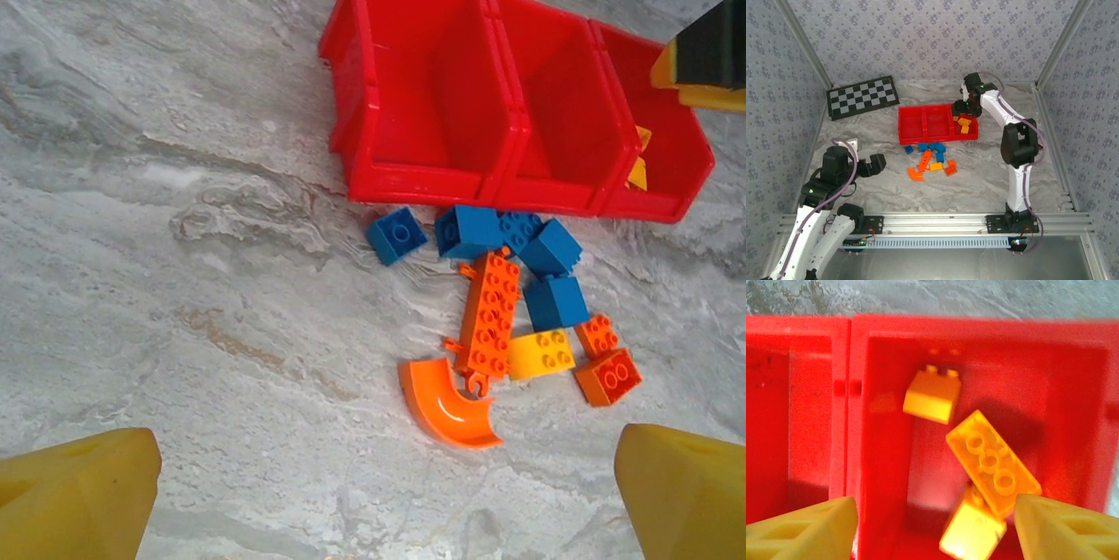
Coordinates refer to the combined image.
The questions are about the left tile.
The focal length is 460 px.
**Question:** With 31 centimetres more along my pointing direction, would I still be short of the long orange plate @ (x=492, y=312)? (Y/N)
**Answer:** N.

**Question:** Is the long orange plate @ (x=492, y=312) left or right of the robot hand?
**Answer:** Right.

